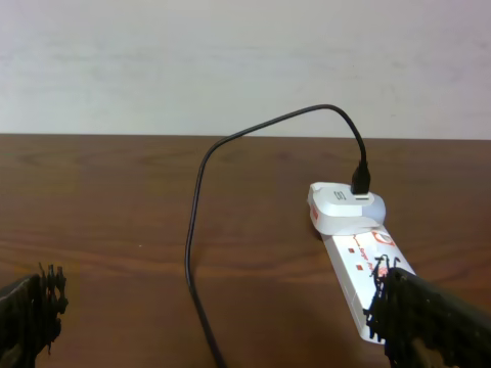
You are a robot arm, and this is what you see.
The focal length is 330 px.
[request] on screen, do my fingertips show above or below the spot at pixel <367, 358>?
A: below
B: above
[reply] B
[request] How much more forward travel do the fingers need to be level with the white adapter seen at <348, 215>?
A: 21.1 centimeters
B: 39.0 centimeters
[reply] A
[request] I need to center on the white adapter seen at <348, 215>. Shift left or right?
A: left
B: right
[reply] B
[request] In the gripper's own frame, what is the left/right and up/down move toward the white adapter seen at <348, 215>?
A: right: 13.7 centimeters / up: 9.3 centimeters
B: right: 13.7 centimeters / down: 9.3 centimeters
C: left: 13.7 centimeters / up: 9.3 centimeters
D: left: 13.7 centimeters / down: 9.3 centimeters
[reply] B
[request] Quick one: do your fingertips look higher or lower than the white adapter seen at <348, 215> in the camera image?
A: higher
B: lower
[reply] B
